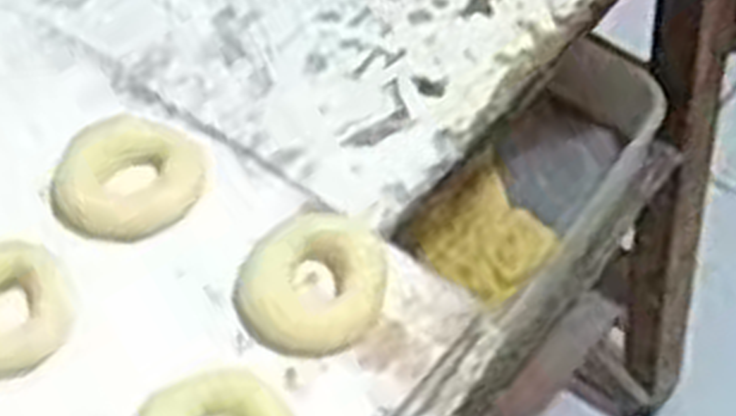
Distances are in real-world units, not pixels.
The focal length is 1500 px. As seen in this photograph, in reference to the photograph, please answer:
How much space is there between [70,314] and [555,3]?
0.34 m

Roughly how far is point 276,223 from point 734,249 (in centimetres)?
105.1

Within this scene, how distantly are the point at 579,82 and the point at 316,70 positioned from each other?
0.951ft

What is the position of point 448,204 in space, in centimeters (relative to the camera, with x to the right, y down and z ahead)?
(5.5, -0.2, 102.4)

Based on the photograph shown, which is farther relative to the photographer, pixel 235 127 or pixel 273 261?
pixel 235 127

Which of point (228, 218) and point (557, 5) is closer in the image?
point (228, 218)

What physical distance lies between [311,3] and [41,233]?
23.4 centimetres

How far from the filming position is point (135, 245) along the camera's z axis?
74.1 centimetres

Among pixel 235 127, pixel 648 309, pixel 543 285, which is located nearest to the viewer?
pixel 235 127

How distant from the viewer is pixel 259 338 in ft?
2.34

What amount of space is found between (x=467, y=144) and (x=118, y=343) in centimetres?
22.9

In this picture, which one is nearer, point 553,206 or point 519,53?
point 519,53

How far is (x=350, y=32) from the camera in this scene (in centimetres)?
87.6

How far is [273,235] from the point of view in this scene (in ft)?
2.43

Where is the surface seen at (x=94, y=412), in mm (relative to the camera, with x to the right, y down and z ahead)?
(-126, 94, 697)

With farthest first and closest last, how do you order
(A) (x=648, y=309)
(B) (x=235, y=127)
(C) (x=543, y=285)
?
(A) (x=648, y=309), (C) (x=543, y=285), (B) (x=235, y=127)

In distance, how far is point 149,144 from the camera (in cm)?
76.7

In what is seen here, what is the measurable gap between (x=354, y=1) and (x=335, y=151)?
0.363ft

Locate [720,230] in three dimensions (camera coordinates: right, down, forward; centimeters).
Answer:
(40.2, 2.6, 170.2)

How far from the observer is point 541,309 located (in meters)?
1.01

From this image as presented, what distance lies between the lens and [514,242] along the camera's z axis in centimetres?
101.0

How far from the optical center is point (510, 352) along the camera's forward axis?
3.338 feet

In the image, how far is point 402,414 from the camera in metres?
0.69
